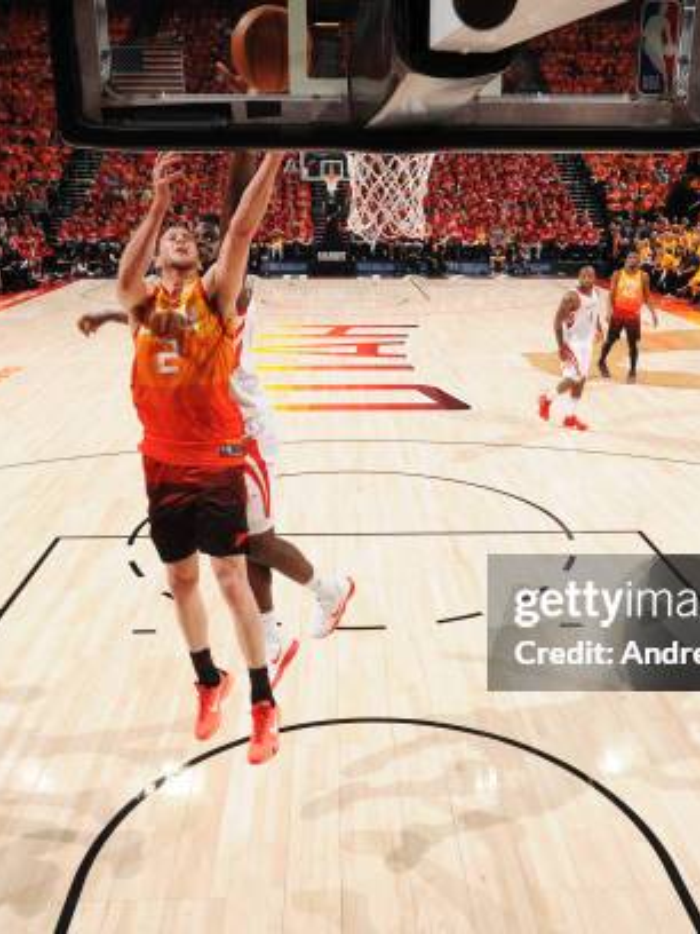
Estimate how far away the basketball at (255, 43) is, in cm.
283.1
